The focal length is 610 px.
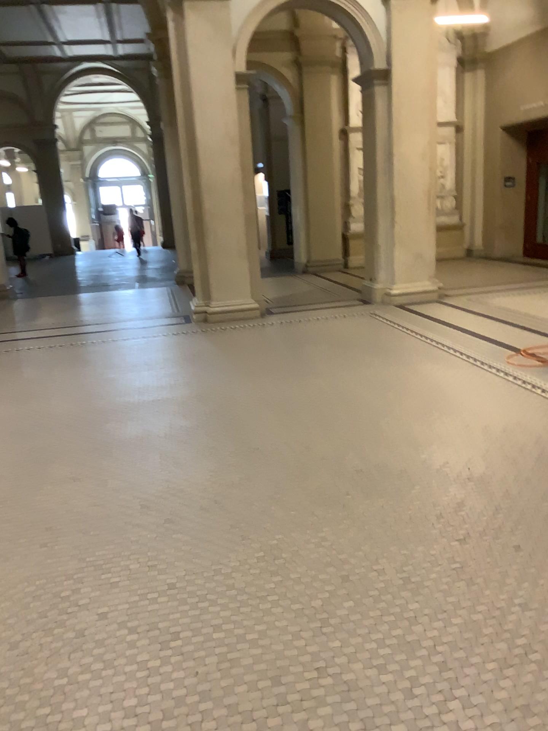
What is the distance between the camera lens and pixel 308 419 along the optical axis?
14.4 feet

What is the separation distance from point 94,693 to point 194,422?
2.54 m

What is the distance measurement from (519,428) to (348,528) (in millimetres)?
1699

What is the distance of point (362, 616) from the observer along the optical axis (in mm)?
2279

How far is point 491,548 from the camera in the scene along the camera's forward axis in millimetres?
2672

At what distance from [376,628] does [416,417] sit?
2.27 m

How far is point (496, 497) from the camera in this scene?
123 inches

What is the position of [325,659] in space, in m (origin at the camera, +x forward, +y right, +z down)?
(2.08, 0.18, 1.04)

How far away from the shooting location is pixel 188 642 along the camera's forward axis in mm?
2201

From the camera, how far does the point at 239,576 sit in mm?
2570

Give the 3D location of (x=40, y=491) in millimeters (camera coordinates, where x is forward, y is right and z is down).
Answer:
(3492, -1342, 770)

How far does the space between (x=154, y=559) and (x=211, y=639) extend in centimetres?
62

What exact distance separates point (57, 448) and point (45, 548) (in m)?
1.31

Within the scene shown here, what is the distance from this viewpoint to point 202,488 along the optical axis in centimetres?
342

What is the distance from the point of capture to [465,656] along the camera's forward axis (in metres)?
2.06

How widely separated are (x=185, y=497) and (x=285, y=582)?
99cm

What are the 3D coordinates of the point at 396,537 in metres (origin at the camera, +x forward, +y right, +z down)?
(2.81, 0.58, 0.83)

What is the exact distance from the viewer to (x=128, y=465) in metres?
3.78
